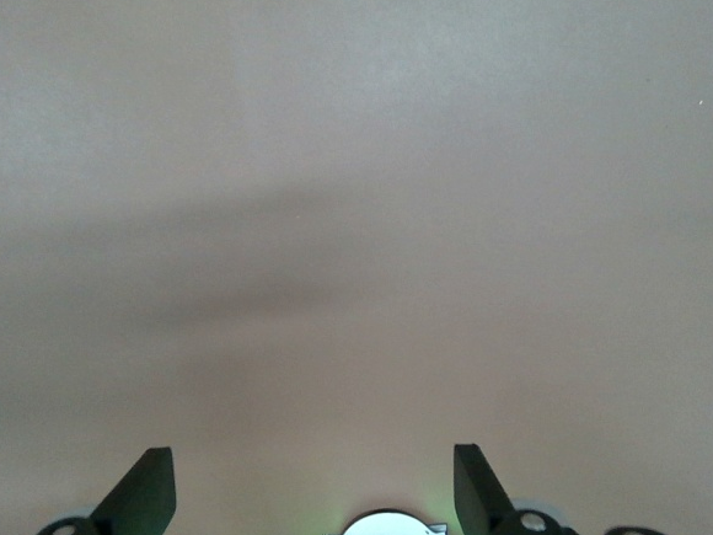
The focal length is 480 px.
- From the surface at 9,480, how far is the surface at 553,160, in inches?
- 34.1 inches
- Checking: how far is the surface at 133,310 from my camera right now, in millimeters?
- 599 millimeters
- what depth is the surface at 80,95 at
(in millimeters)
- 519 millimeters
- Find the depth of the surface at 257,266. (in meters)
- 0.582 meters
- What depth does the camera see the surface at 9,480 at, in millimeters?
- 677 millimeters
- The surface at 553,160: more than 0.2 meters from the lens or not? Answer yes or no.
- yes
